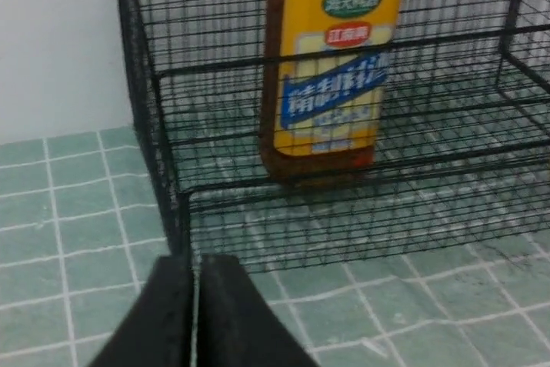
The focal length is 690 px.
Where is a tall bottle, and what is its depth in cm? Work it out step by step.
Pixel: (336, 25)
Endpoints: (266, 11), (397, 19)
Size in pixels = √((397 - 266)² + (19 - 11)²) = 131 px
Actual size ≈ 8.0 cm
Depth = focal length × actual size / size in pixels = 690 × 8.0 / 131 = 42.1 cm
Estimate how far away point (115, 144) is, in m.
0.62
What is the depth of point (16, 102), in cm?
59.7
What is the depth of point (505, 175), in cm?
58.1
